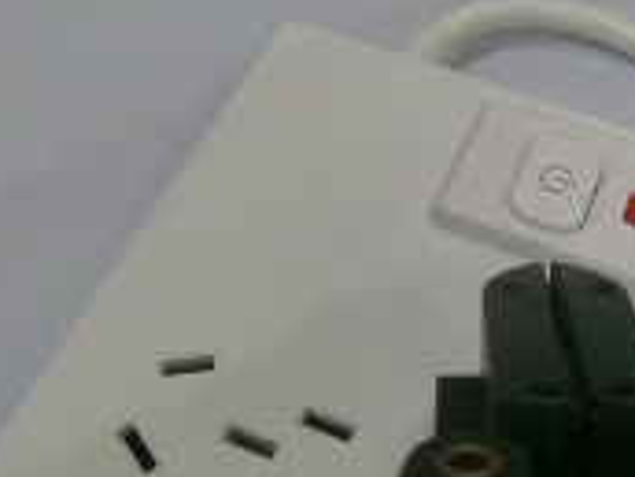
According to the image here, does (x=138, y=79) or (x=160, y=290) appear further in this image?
(x=138, y=79)

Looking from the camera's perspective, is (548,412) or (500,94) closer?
(548,412)

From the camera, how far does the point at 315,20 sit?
0.632ft

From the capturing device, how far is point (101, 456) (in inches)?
4.67

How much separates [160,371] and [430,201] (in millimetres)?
50

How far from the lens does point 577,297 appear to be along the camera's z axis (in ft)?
0.301

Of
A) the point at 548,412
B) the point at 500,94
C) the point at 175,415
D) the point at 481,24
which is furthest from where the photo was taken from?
the point at 481,24

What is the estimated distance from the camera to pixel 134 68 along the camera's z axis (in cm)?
19.1

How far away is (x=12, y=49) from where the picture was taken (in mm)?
198

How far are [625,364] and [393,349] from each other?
0.153 feet

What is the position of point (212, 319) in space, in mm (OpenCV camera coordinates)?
(-15, 13, 128)

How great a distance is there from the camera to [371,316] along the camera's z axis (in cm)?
12.4

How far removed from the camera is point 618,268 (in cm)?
12.1

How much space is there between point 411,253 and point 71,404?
0.055m

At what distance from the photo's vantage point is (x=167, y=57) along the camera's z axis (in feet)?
0.629

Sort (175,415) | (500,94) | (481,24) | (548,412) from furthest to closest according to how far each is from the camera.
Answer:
(481,24) > (500,94) > (175,415) > (548,412)

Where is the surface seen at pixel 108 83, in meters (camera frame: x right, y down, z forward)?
(-0.044, -0.034, 0.190)

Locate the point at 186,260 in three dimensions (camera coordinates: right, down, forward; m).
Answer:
(-0.020, 0.004, 0.134)

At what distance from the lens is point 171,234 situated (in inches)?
5.39

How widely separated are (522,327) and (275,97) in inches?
3.00

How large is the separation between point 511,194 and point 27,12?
0.130m

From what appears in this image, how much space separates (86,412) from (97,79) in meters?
0.092

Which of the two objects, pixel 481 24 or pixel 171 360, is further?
pixel 481 24
